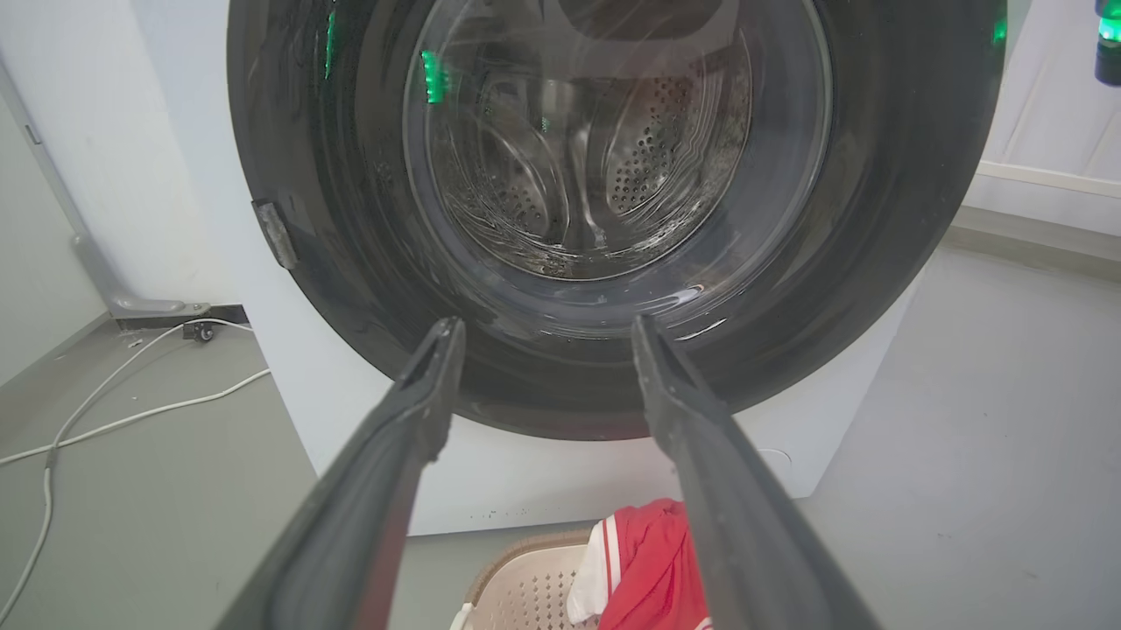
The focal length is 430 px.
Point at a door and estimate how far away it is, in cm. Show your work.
Position in the image: (876, 219)
Edges: (257, 220), (950, 220)
Apparent size = 950 - 257 = 693 px
Real size ~ 49.1 cm
Distance = focal length * real size / apparent size = 430 * 49.1 / 693 = 30.5 cm
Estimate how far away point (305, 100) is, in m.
0.256
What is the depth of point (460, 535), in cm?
55.5
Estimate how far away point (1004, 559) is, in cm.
51.2
